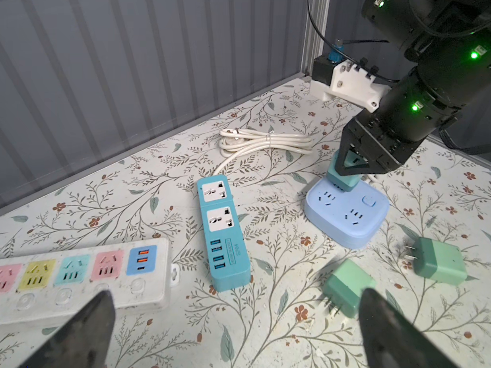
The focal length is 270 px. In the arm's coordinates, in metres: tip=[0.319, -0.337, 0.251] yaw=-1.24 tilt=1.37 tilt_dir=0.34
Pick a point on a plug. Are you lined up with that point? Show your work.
Plug: at (348, 281)
Where the gripper would land, going straight down: below the image
Error right in the image ≈ 0.119 m
Error up in the image ≈ 0.110 m
Image right, in the arm's axes = (cos(yaw), sin(yaw)) = (cos(-1.24), sin(-1.24)) = (0.325, -0.946)
Image up, in the arm's axes = (-sin(yaw), cos(yaw)) = (0.946, 0.325)
Move = error right × image right + error up × image up = 0.119 × (0.325, -0.946) + 0.110 × (0.946, 0.325) = (0.143, -0.077) m
Goal = tip + move = (0.319, -0.337) + (0.143, -0.077) = (0.462, -0.414) m
Distance to move = √(0.143² + (-0.077)²) = 0.162 m
Lined up (within 0.02 m)? 0.162 ≥ 0.02, so no
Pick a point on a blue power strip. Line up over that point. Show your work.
Blue power strip: at (228, 262)
Where the gripper would land, going straight down: below the image
Error right in the image ≈ -0.017 m
Error up in the image ≈ 0.136 m
Image right, in the arm's axes = (cos(yaw), sin(yaw)) = (cos(-1.24), sin(-1.24)) = (0.325, -0.946)
Image up, in the arm's axes = (-sin(yaw), cos(yaw)) = (0.946, 0.325)
Move = error right × image right + error up × image up = -0.017 × (0.325, -0.946) + 0.136 × (0.946, 0.325) = (0.123, 0.060) m
Goal = tip + move = (0.319, -0.337) + (0.123, 0.060) = (0.442, -0.277) m
Distance to move = √(0.123² + 0.060²) = 0.137 m
Lined up before the move (within 0.02 m)? 0.137 ≥ 0.02, so no
